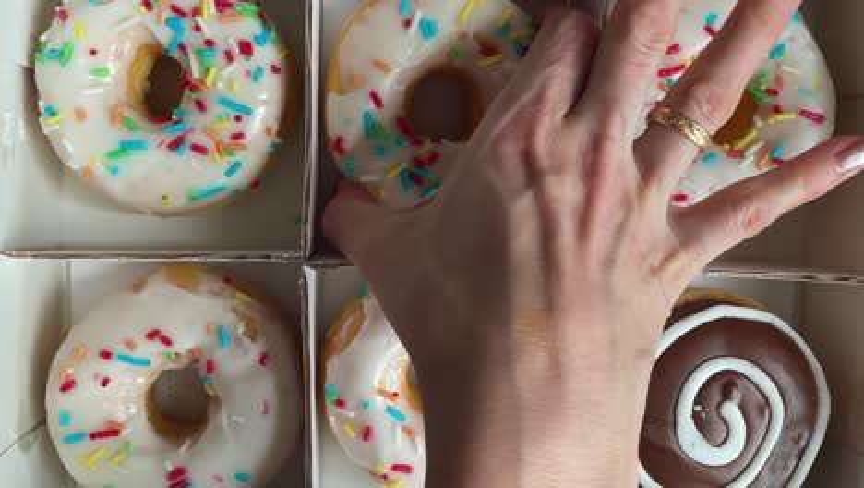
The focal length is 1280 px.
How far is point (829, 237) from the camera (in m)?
0.444
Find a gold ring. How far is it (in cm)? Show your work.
Pixel: (682, 126)
Endpoints: (652, 109), (713, 143)
Size in pixels = sqrt((713 - 652)**2 + (143 - 109)**2) = 70 px
True size ~ 1.9 cm
Depth = focal length * true size / size in pixels = 1280 * 1.9 / 70 = 34.7 cm
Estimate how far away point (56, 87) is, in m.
0.425
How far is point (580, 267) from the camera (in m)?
0.336
